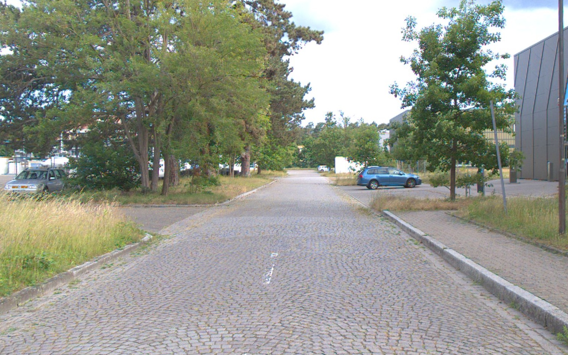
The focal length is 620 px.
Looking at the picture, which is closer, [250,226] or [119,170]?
[250,226]

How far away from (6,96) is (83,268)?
24.5 meters

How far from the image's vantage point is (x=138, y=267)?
397 inches

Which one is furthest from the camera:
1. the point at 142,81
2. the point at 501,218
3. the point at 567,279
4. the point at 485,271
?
the point at 142,81

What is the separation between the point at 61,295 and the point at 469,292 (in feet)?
17.7

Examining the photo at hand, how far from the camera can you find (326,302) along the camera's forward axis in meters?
6.98

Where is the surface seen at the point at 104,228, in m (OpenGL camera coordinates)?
(-3.40, -0.91, -11.76)

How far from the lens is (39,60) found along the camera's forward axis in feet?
96.8

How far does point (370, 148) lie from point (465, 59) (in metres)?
30.9

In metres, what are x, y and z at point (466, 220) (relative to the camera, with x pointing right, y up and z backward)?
(4.72, -1.06, -15.86)

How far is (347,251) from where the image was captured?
453 inches

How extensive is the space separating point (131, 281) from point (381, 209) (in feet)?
46.4

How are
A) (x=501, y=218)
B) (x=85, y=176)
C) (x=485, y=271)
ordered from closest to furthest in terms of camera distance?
(x=485, y=271) → (x=501, y=218) → (x=85, y=176)

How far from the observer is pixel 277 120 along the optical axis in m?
57.2

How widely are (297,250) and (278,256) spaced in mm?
719

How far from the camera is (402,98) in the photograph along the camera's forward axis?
22432 millimetres

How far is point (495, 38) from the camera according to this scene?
20955mm

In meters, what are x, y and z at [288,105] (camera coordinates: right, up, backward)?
(0.48, 6.60, -59.55)

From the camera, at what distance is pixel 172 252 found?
38.3 feet

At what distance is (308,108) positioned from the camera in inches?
2599

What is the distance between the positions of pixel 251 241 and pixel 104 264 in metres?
3.24

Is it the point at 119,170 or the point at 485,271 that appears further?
the point at 119,170

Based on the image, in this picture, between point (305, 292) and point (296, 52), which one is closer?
point (305, 292)
